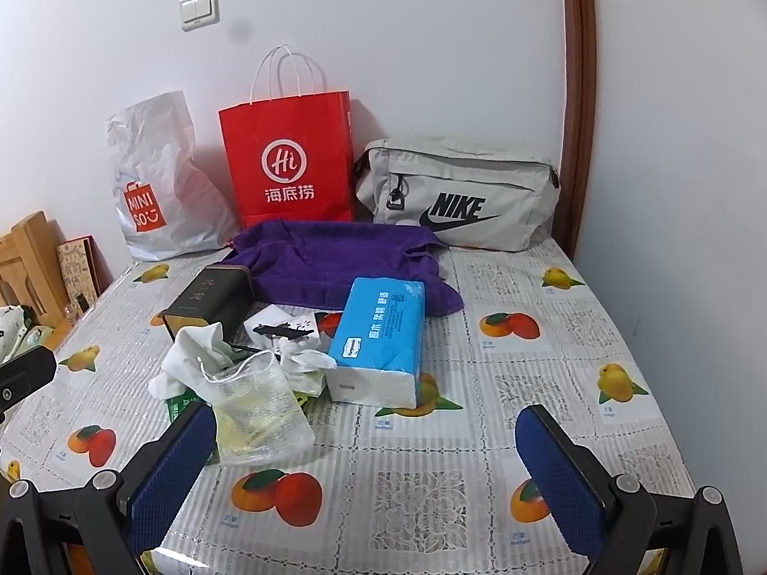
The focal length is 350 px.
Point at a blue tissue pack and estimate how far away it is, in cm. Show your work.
Position in the image: (376, 347)
Endpoints: (334, 337), (421, 345)
Size in pixels = √((421 − 334)² + (345 − 337)²) = 87 px
Physical size ≈ 8.8 cm
Depth = focal length × physical size ÷ size in pixels = 350 × 8.8 ÷ 87 = 35.4 cm
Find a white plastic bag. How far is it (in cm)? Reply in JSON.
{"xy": [172, 212], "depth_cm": 57.0}
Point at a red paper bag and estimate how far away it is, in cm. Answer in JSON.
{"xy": [290, 147], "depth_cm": 58.6}
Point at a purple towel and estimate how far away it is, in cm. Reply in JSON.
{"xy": [306, 264], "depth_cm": 57.9}
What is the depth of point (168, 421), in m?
0.337
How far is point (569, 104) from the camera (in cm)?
59.8
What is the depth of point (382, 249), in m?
0.614
